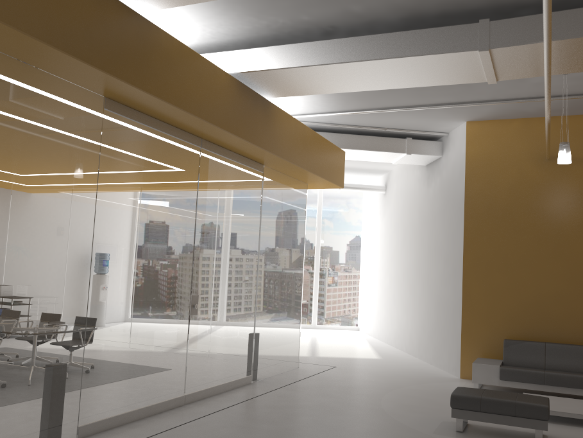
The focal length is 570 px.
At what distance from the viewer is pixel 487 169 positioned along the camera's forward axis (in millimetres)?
9858

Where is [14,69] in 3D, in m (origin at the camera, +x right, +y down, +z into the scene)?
(-2.26, -1.22, 4.72)

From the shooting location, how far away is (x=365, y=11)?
6.16 meters

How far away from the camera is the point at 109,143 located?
5744 mm

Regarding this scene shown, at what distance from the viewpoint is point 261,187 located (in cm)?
871

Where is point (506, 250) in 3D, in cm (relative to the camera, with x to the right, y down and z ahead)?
(366, 54, 958)

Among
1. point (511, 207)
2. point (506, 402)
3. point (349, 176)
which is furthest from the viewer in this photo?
point (349, 176)

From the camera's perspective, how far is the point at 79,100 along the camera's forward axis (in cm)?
536

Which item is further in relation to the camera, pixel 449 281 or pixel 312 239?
pixel 312 239

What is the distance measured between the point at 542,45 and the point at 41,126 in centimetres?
479

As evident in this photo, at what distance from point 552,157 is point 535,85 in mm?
1842

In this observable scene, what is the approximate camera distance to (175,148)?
673 centimetres

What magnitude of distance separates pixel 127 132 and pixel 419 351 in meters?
8.21

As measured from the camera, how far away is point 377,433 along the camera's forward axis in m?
5.97

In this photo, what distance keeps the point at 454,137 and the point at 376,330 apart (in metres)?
6.77

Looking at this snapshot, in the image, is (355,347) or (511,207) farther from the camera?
(355,347)

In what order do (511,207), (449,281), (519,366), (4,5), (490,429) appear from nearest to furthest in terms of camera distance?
(4,5) → (490,429) → (519,366) → (511,207) → (449,281)

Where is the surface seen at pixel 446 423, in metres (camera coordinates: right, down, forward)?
(1.80, 2.37, 6.54)

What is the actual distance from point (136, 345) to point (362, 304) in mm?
12056

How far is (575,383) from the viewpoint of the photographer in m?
7.97

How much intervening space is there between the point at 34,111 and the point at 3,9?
3.35 ft

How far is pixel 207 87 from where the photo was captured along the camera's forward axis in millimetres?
6426

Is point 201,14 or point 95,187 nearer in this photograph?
point 95,187
